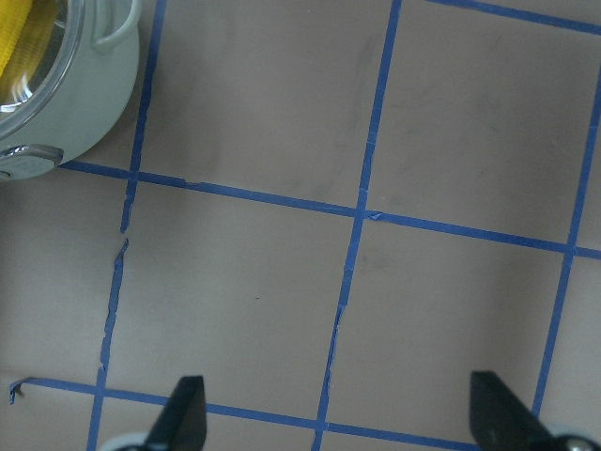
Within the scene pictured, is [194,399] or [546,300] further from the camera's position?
[546,300]

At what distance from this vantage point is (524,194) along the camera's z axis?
18.50 inches

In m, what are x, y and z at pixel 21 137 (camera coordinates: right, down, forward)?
(-0.212, -0.068, 0.328)

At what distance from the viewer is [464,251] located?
471mm

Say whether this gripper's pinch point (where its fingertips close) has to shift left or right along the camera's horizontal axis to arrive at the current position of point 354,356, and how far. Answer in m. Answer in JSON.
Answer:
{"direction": "right", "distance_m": 0.045}

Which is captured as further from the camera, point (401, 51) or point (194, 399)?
point (401, 51)

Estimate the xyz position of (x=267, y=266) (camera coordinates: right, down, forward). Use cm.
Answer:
(-3.7, 4.2, 46.7)

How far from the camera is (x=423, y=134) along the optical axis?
0.463 metres

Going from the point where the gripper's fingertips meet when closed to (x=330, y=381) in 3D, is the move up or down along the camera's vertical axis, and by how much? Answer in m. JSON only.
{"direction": "down", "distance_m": 0.110}

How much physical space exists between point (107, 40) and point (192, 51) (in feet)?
0.436

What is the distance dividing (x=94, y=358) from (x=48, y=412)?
78 mm

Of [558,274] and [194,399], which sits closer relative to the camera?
[194,399]

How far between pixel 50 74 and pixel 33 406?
355 millimetres

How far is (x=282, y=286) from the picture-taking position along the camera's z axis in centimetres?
46.9

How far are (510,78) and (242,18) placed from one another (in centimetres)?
28.9

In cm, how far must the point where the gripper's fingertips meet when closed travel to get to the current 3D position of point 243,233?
31.7

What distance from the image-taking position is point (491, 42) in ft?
1.507

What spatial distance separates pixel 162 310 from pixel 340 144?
0.852 feet

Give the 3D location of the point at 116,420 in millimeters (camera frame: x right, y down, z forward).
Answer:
(-201, 210, 473)

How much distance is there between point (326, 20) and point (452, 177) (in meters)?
0.212

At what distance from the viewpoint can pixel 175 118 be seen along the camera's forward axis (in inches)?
17.94

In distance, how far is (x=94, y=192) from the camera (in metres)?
0.458

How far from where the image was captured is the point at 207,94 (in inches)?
17.92

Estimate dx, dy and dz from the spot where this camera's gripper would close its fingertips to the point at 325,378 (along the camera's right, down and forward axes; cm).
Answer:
(1.4, 10.7, 31.5)

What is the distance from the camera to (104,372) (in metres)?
0.470
